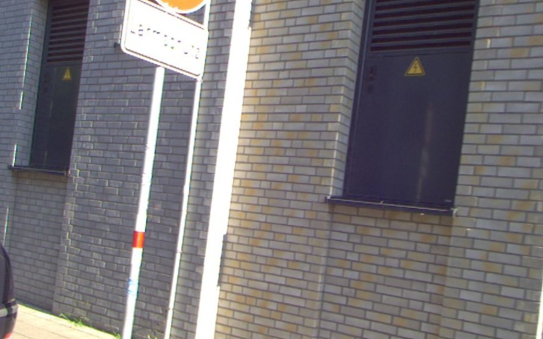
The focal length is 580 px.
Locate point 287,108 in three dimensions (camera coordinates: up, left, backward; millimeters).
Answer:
(565, -157, -5766)

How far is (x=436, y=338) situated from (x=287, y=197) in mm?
1871

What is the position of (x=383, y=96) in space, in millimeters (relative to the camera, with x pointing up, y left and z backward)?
(634, -1034, -5472)

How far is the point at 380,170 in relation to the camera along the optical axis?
5375 mm

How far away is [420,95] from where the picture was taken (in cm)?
526

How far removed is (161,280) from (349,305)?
202 cm

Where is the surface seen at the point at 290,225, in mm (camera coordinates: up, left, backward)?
(-521, -187, -5555)

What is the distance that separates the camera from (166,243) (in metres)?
6.01

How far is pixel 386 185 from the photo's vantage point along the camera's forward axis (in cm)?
531

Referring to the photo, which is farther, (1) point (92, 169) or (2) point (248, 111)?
(1) point (92, 169)

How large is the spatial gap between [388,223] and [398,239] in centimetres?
16

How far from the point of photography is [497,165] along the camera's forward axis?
460cm

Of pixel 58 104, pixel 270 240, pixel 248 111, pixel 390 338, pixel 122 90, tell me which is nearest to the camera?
pixel 390 338

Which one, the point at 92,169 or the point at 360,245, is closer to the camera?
the point at 360,245

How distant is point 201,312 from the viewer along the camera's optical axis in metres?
5.67

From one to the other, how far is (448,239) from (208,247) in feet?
7.52

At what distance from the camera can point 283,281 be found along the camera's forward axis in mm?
5533

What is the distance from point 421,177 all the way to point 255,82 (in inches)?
77.6

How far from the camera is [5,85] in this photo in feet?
26.1

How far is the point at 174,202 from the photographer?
19.7 ft

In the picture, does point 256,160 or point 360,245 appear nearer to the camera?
point 360,245

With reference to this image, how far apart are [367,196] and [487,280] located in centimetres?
134

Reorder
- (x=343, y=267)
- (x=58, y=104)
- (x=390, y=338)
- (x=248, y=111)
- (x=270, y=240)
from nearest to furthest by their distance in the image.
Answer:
(x=390, y=338) < (x=343, y=267) < (x=270, y=240) < (x=248, y=111) < (x=58, y=104)
